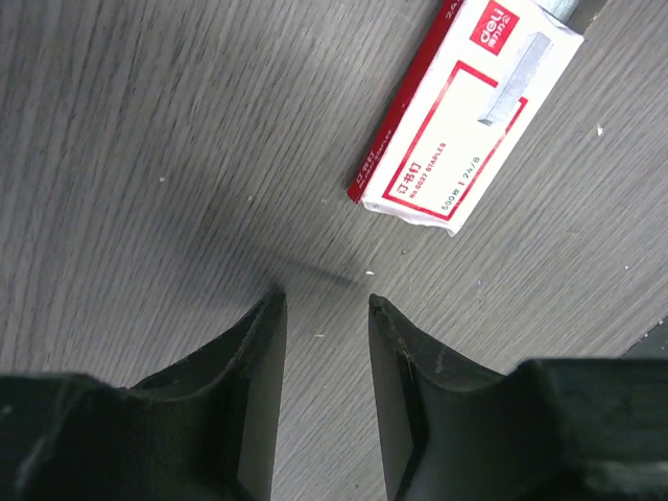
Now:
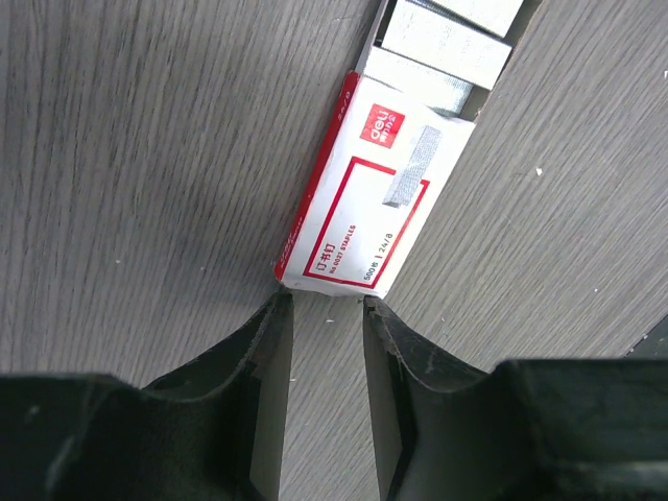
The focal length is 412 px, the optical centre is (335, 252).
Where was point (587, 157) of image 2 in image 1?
[647, 121]
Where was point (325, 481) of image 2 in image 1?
[332, 451]
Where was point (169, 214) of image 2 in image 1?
[227, 129]
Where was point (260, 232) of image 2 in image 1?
[318, 162]
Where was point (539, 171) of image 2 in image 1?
[599, 131]
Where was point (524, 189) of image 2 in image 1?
[582, 148]
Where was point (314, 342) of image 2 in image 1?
[350, 295]
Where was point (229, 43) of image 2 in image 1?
out of view
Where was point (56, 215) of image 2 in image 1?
[104, 114]
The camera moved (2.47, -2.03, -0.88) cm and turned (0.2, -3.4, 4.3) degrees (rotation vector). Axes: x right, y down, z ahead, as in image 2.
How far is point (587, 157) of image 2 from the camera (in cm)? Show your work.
Match in image 1: (647, 121)
Lens distortion: small
With the camera's turn undone = (647, 121) rotated by (-0.2, 3.4, -4.3) degrees = (675, 91)
Parallax in x = 675 - 587 = 88 px
Pixels from centre = 675 - 335 = 340 px
Depth = (focal length * move right - pixels from centre * move ahead) / parallax = (412 * 2.47 - 340 * (-0.88)) / 88 = (1017.64 - (-299.2)) / 88 = 1316.84 / 88 = 15.0 cm
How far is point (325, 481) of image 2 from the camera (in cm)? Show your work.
Match in image 1: (332, 451)
Lens distortion: small
With the camera's turn undone = (332, 451) rotated by (-0.2, 3.4, -4.3) degrees = (372, 452)
Parallax in x = 372 - 325 = 47 px
Pixels from centre = 372 - 335 = 37 px
Depth = (focal length * move right - pixels from centre * move ahead) / parallax = (412 * 2.47 - 37 * (-0.88)) / 47 = (1017.64 - (-32.56)) / 47 = 1050.2 / 47 = 22.3 cm
